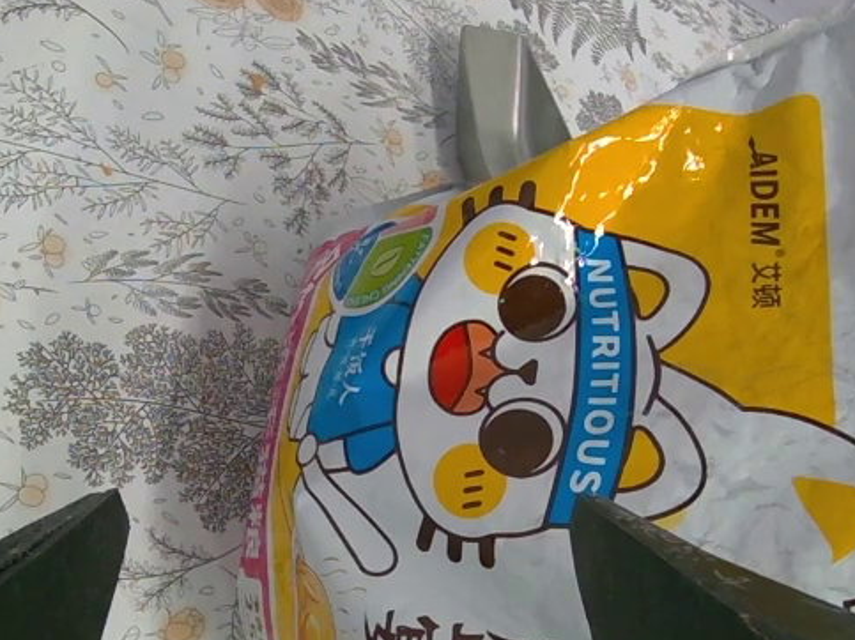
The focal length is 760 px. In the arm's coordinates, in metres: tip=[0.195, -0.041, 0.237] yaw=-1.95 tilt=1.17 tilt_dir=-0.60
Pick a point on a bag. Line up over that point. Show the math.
Bag: pixel (647, 327)
Spot straight below the gripper: (122, 558)
Error right in the picture ≈ 0.114 m
Error up in the picture ≈ 0.063 m
Picture right, in the arm's axes = (cos(yaw), sin(yaw)) = (cos(-1.95), sin(-1.95)) = (-0.370, -0.929)
Picture up, in the arm's axes = (-sin(yaw), cos(yaw)) = (0.929, -0.370)
Move = error right * picture right + error up * picture up = 0.114 * (-0.370, -0.929) + 0.063 * (0.929, -0.370) = (0.016, -0.129) m
Target = tip + move = (0.195, -0.041) + (0.016, -0.129) = (0.211, -0.170) m
Length of the move = sqrt(0.016^2 + (-0.129)^2) = 0.130 m
Already lined up (within 0.02 m)? 0.130 >= 0.02, so no
